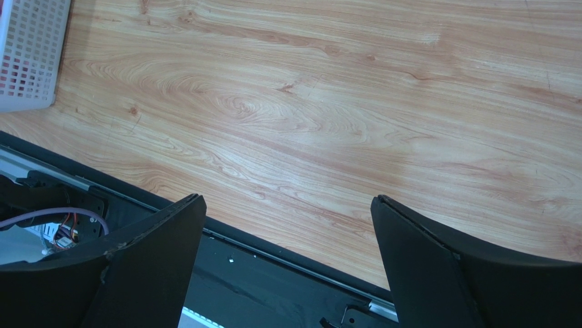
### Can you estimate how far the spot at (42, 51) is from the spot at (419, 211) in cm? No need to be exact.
62 centimeters

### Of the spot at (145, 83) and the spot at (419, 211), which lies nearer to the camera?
the spot at (419, 211)

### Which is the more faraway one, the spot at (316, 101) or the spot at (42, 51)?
the spot at (42, 51)

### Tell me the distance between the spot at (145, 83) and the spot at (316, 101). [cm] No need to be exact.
28 centimeters

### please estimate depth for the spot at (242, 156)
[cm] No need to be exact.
41 centimeters

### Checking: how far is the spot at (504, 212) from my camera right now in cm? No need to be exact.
31 centimeters

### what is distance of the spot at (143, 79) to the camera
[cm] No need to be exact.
46 centimeters

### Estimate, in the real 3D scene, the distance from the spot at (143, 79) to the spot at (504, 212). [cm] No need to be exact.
52 centimeters

